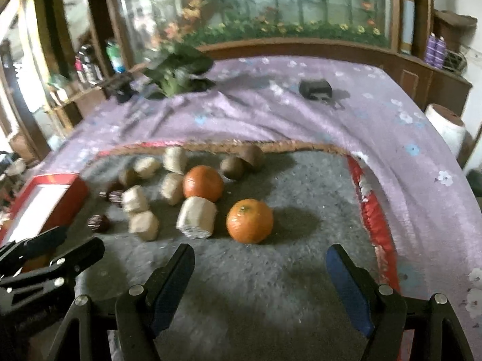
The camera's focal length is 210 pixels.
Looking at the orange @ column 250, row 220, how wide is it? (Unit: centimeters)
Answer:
~3.3 cm
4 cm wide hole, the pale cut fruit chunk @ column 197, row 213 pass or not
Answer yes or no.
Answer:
yes
